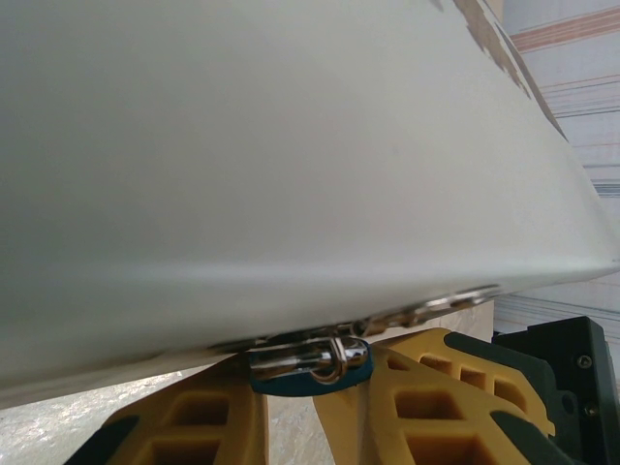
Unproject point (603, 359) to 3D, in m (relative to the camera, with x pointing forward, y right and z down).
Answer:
(0.130, 0.103, 0.045)

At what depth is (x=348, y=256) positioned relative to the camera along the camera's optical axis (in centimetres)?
5.5

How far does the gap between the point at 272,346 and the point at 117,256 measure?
1.40 inches

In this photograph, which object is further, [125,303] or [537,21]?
[537,21]

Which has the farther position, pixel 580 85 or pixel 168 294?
pixel 580 85

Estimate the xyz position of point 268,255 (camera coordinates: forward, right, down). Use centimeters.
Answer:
(4.8, -0.5, 0.3)

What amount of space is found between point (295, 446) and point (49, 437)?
16.2 centimetres

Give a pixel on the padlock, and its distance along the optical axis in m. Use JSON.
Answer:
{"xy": [310, 367], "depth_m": 0.067}

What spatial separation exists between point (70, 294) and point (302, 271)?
2.7 centimetres

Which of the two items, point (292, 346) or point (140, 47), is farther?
point (292, 346)

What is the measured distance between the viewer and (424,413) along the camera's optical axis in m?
0.072

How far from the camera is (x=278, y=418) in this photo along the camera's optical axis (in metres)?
0.249

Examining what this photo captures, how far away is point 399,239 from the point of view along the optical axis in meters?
0.061

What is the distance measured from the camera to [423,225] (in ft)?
0.218

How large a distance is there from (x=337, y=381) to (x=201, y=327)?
3.3 cm

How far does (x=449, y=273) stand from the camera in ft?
0.220

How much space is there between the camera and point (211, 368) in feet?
0.262

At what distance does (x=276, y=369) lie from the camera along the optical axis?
0.216 ft
